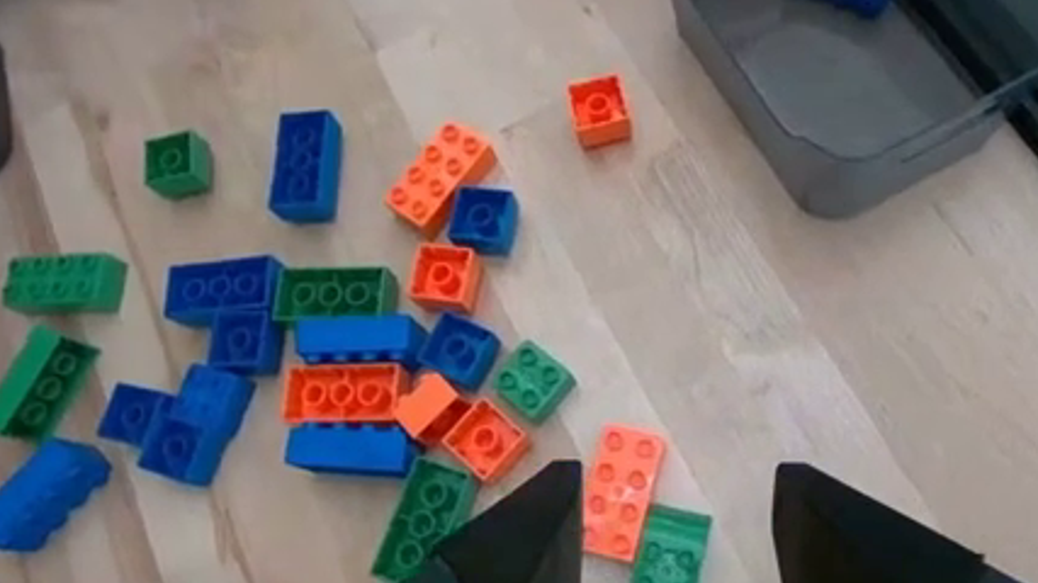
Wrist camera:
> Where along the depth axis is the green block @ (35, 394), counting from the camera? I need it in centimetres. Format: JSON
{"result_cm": 44.6}
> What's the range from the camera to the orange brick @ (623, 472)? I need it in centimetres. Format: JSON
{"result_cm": 39.5}
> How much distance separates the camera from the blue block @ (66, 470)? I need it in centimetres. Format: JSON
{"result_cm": 42.2}
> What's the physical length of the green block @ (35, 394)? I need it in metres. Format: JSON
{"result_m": 0.062}
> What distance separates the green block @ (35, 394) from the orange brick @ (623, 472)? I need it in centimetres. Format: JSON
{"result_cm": 34.1}
